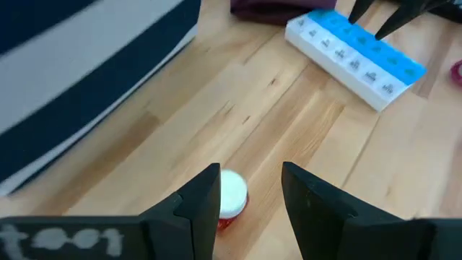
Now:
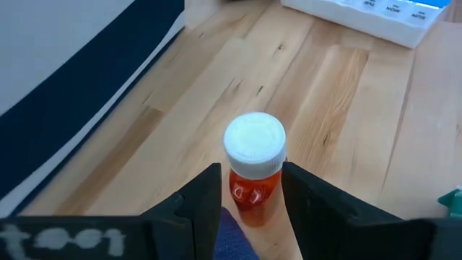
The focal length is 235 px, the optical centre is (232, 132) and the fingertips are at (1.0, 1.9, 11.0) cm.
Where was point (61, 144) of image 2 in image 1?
[62, 139]
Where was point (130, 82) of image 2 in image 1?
[136, 86]
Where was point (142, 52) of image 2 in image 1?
[152, 61]
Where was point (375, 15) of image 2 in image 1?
[355, 77]
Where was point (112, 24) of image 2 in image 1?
[132, 41]
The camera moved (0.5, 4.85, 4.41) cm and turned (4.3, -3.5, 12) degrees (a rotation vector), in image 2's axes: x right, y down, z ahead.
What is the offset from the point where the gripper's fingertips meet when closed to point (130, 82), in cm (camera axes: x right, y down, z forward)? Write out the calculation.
Same point in image 1: (136, 86)
Lens distortion: small
With the camera's turn undone = (136, 86) rotated by (-4.3, 3.5, -12) degrees = (148, 124)
Parallax in y = 124 − 82 = 42 px
Pixels from centre = 124 − 132 = -8 px
Depth = (focal length × move down − pixels from centre × move ahead) ÷ parallax = (235 × 4.85 − (-8) × 4.41) ÷ 42 = (1139.75 − (-35.28)) ÷ 42 = 1175.03 ÷ 42 = 28.0 cm
Right of the camera ≈ -12.4 cm
Down from the camera ≈ -6.0 cm
Offset = (right, down, depth) − fingertips = (-12.4, -6.0, 28.0) − (1.0, 1.9, 11.0) = (-13.4, -7.9, 17.0) cm
Between the fingers? no
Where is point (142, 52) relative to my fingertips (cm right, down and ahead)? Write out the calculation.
Same point in image 1: (152, 61)
Lens distortion: small
With the camera's turn undone = (152, 61) rotated by (-4.3, 3.5, -12) degrees = (158, 97)
Parallax in y = 97 − 52 = 45 px
Pixels from centre = 97 − 132 = -35 px
Depth = (focal length × move down − pixels from centre × move ahead) ÷ parallax = (235 × 4.85 − (-35) × 4.41) ÷ 45 = (1139.75 − (-154.35)) ÷ 45 = 1294.1 ÷ 45 = 28.8 cm
Right of the camera ≈ -11.1 cm
Down from the camera ≈ -9.9 cm
Offset = (right, down, depth) − fingertips = (-11.1, -9.9, 28.8) − (1.0, 1.9, 11.0) = (-12.1, -11.8, 17.8) cm
Between the fingers? no
